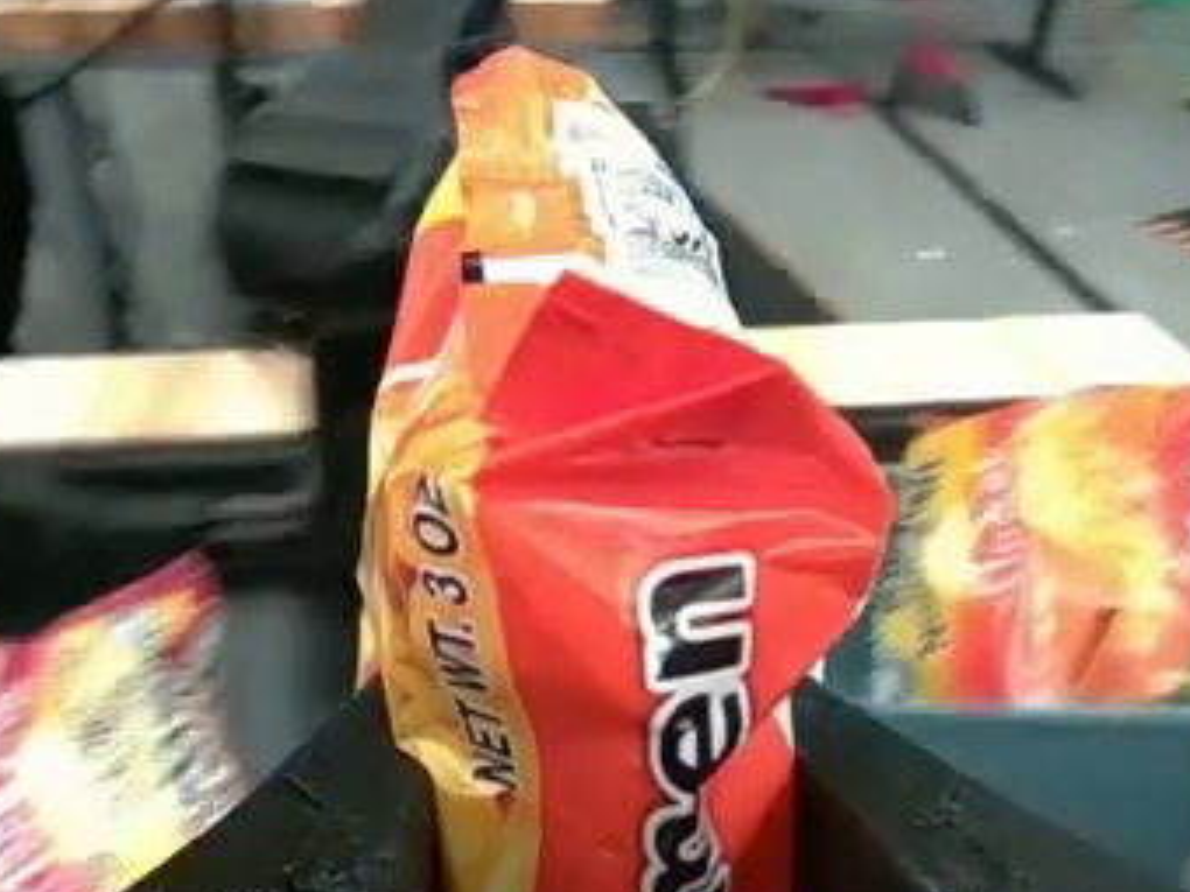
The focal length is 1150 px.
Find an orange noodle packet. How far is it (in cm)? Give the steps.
Position in the image: (628, 494)
Edge pixels: (364, 581), (849, 622)
Size in pixels = sqrt((849 - 364)**2 + (622 - 581)**2) = 487 px
Real size ~ 3.3 cm
Depth = focal length * real size / size in pixels = 1150 * 3.3 / 487 = 7.8 cm
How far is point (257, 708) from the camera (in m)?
0.368
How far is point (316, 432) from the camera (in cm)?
42.7
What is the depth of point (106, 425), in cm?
50.8
